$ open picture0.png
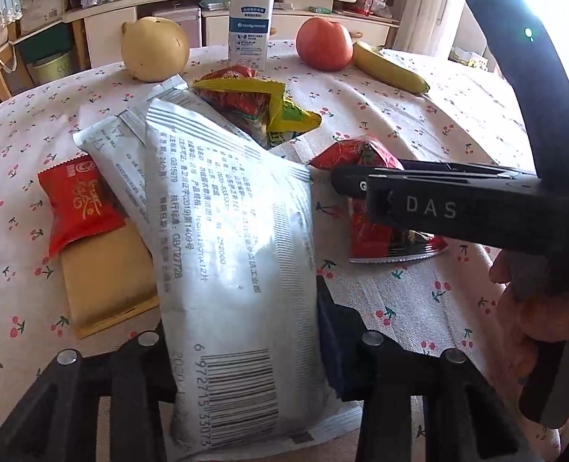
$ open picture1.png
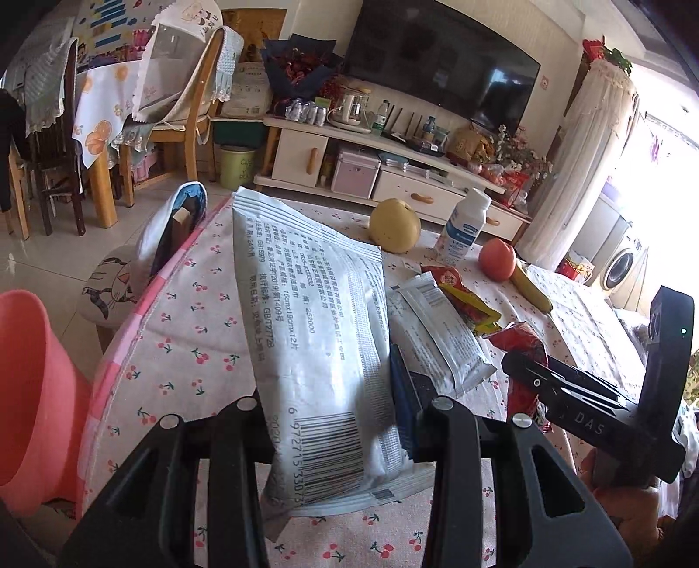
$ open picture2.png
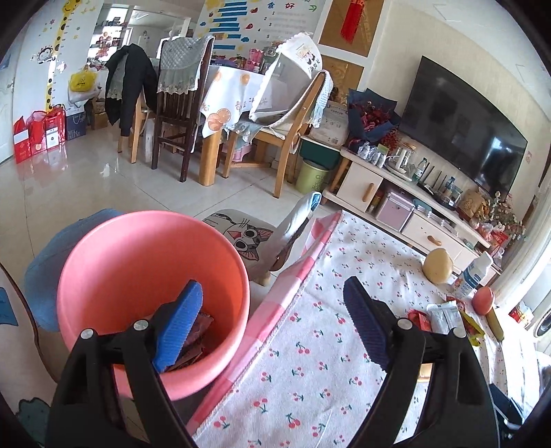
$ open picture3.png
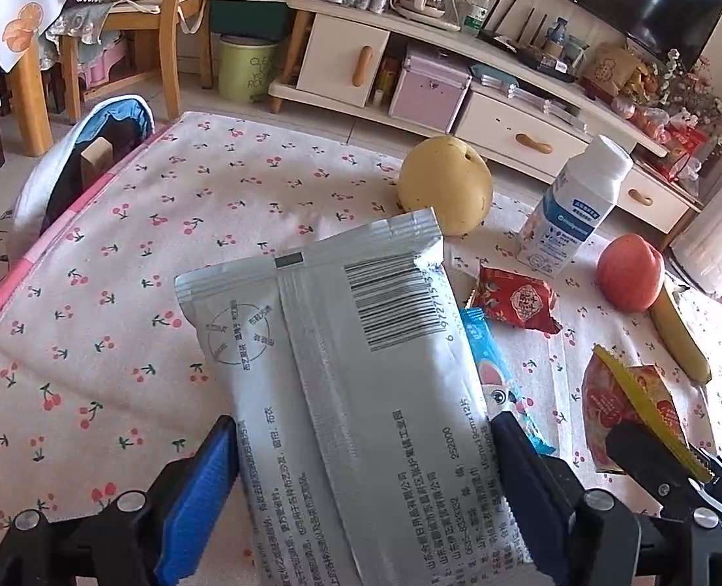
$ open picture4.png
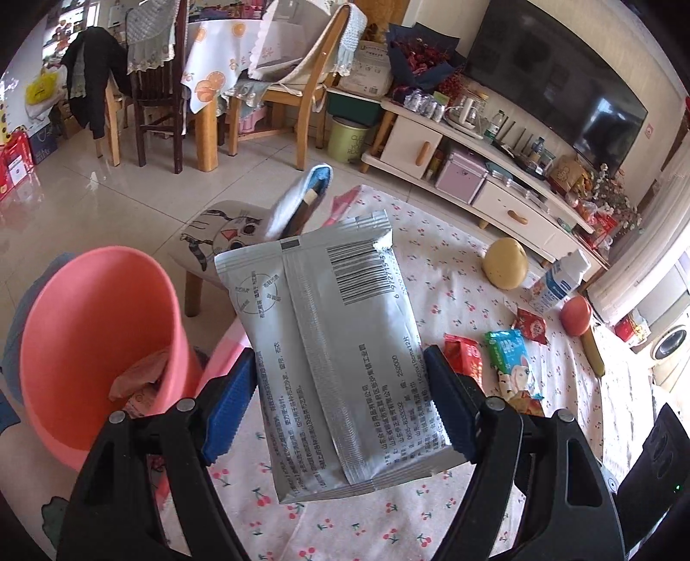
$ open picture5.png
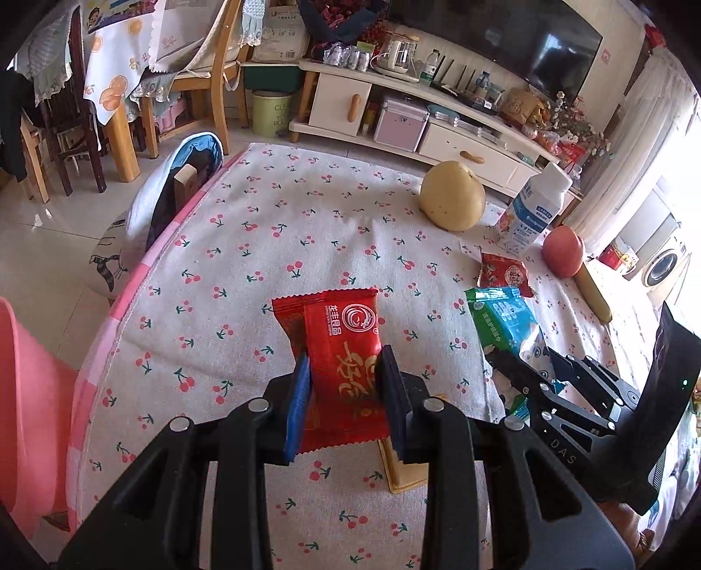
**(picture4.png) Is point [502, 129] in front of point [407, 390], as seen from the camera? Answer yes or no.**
No.

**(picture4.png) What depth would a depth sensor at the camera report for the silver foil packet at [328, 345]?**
Maybe 4.3 in.

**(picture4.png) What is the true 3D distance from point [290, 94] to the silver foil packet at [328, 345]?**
They're about 50.2 in apart.

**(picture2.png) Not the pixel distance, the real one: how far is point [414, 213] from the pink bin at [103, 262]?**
Looks like 62.5 in.

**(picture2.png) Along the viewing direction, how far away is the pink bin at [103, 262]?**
The depth is 8.1 in.

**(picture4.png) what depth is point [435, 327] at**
About 12.2 in.

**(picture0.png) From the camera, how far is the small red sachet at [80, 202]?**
5.6 in, roughly.

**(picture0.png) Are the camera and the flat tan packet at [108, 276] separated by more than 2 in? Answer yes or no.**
Yes.

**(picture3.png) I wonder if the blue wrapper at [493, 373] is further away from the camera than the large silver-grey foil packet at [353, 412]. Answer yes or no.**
Yes.

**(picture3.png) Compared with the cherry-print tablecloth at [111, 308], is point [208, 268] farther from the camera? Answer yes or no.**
No.

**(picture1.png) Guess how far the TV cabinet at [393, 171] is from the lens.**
Maybe 52.3 in.

